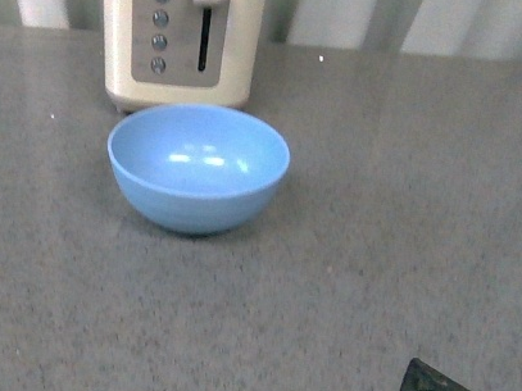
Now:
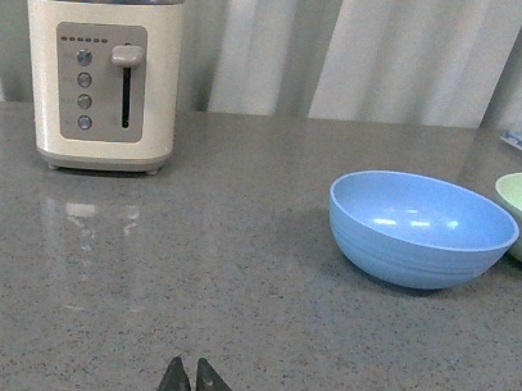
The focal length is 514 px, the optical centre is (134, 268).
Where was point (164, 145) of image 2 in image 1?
[242, 90]
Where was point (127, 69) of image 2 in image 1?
[208, 9]
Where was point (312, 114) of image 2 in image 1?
[406, 49]
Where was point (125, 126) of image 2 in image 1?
[201, 70]
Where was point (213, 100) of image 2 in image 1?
[294, 31]
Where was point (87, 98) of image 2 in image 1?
[163, 38]
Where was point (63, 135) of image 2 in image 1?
[134, 78]
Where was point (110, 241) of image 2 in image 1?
hidden
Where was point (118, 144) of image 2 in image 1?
[193, 89]
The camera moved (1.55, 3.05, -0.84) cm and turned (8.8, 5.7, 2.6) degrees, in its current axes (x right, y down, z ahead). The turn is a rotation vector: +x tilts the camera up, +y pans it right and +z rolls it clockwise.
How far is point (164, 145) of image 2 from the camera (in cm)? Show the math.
Match in image 1: (242, 90)
Lens distortion: small
With the camera's turn undone = (242, 90) rotated by (-8.8, -5.7, -2.6) degrees = (180, 173)
Parallax in y = 173 - 145 = 28 px
Pixels from centre = 173 - 268 = -95 px
Depth = (focal length * move down - pixels from centre * move ahead) / parallax = (514 * 3.05 - (-95) * (-0.84)) / 28 = (1567.7 - 79.8) / 28 = 1487.9 / 28 = 53.1 cm
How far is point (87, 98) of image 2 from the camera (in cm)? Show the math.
Match in image 1: (163, 38)
Lens distortion: small
With the camera's turn undone = (163, 38) rotated by (-8.8, -5.7, -2.6) degrees = (103, 127)
Parallax in y = 127 - 98 = 29 px
Pixels from centre = 127 - 268 = -141 px
Depth = (focal length * move down - pixels from centre * move ahead) / parallax = (514 * 3.05 - (-141) * (-0.84)) / 29 = (1567.7 - 118.44) / 29 = 1449.26 / 29 = 50.0 cm
